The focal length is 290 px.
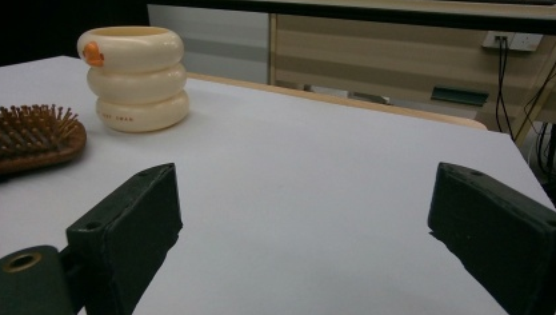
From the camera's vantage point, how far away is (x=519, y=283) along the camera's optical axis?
6.7cm

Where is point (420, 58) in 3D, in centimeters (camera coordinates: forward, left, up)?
(125.1, -62.2, 43.3)

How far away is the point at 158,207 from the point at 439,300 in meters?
0.158

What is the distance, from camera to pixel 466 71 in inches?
47.63

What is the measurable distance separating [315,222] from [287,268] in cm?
4.6

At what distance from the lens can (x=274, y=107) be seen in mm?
399

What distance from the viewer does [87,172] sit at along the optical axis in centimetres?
25.0

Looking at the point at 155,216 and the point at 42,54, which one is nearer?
the point at 155,216

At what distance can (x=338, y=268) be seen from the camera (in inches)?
6.84

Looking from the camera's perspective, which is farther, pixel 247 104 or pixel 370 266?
pixel 247 104

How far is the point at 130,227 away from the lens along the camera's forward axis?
67 millimetres

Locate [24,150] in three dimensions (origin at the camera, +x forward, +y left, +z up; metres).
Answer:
(0.239, 0.210, 0.006)

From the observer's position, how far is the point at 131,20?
4.550 ft

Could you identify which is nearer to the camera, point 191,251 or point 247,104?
point 191,251

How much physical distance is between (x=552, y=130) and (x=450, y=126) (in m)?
1.367

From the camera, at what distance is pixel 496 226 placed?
7.3cm

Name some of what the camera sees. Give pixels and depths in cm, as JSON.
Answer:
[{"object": "glossy cream plastic cup", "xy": [134, 78], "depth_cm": 28.7}]

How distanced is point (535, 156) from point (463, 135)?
4.782ft
